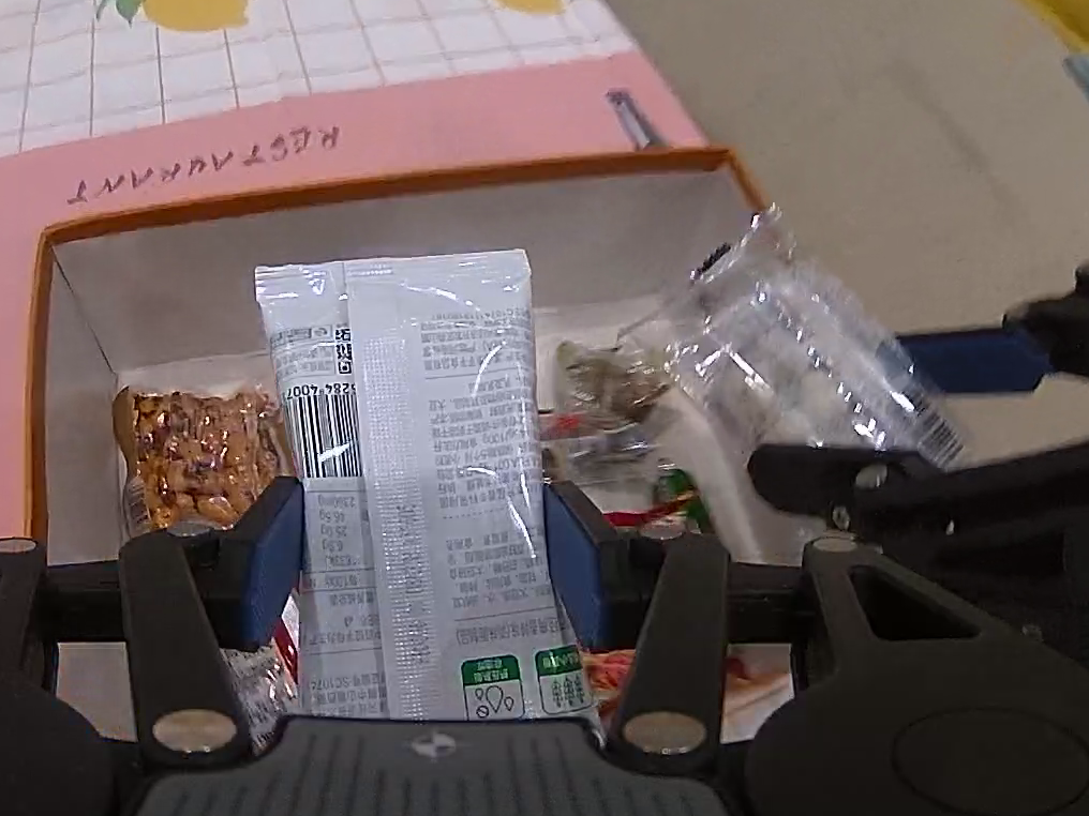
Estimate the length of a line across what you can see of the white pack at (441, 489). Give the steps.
Actual size: about 3.4 cm
Opposite edges: (367, 497), (542, 479)
Apparent size = sqrt((542 - 367)^2 + (497 - 479)^2) = 176 px
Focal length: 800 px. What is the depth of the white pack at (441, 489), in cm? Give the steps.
Distance from the camera = focal length * actual size / apparent size = 800 * 3.4 / 176 = 15.5 cm
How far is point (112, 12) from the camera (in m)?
0.541
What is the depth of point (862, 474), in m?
0.144
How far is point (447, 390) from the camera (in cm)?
15.7
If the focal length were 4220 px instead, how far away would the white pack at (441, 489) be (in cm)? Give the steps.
Distance from the camera = focal length * actual size / apparent size = 4220 * 3.4 / 176 = 81.5 cm
